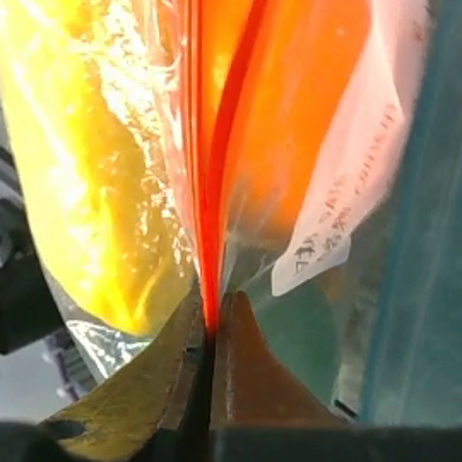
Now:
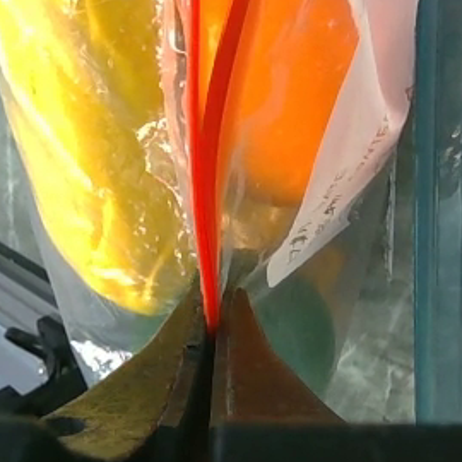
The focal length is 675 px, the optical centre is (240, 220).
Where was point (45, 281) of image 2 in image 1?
[9, 166]
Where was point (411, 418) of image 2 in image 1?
[364, 352]
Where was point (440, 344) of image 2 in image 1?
[405, 285]
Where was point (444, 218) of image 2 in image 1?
[432, 166]
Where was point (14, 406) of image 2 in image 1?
out of view
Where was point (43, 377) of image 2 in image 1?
out of view
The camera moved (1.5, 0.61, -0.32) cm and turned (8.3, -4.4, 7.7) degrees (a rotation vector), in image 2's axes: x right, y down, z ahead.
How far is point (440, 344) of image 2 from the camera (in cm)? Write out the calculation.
In image 1: (405, 285)
Lens distortion: small
Without the rotation = (405, 285) rotated by (-8.3, 4.4, -7.7) degrees = (480, 361)
Shift in x = 480 − 440 = 40 px
Pixels from centre = 480 − 240 = 240 px
Depth = (focal length × move right − pixels from centre × move ahead) / shift = (675 × 1.5 − 240 × (-0.32)) / 40 = (1012.5 − (-76.8)) / 40 = 1089.3 / 40 = 27.2 cm
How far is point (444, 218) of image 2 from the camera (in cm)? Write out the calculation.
In image 1: (432, 166)
Lens distortion: small
Without the rotation = (432, 166) rotated by (-8.3, 4.4, -7.7) degrees = (486, 234)
Shift in x = 486 − 444 = 42 px
Pixels from centre = 486 − 240 = 246 px
Depth = (focal length × move right − pixels from centre × move ahead) / shift = (675 × 1.5 − 246 × (-0.32)) / 42 = (1012.5 − (-78.72)) / 42 = 1091.22 / 42 = 26.0 cm
